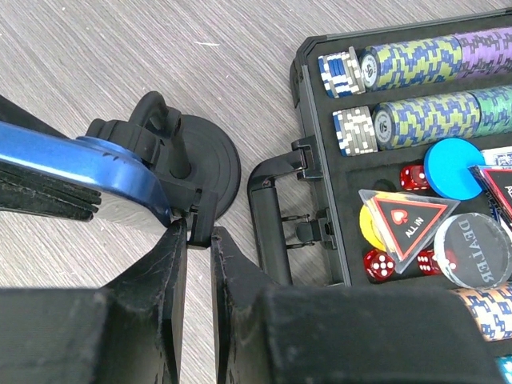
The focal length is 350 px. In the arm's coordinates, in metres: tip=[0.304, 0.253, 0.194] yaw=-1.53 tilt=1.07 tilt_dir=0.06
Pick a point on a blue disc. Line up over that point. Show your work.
Blue disc: pixel (452, 155)
Spot straight below the gripper: (198, 232)
Offset right in the picture ≈ 0.195 m
Offset up in the picture ≈ 0.071 m
Picture right, in the arm's axes = (cos(yaw), sin(yaw)) = (cos(-1.53), sin(-1.53)) = (0.041, -0.999)
Picture up, in the arm's axes = (-sin(yaw), cos(yaw)) = (0.999, 0.041)
Move = offset right × picture right + offset up × picture up = 0.195 × (0.041, -0.999) + 0.071 × (0.999, 0.041) = (0.079, -0.192) m
New position = tip + move = (0.304, 0.253) + (0.079, -0.192) = (0.383, 0.061) m
Length of the move = √(0.079² + (-0.192)²) = 0.208 m
Lined up before moving (within 0.02 m)? 0.208 ≥ 0.02, so no
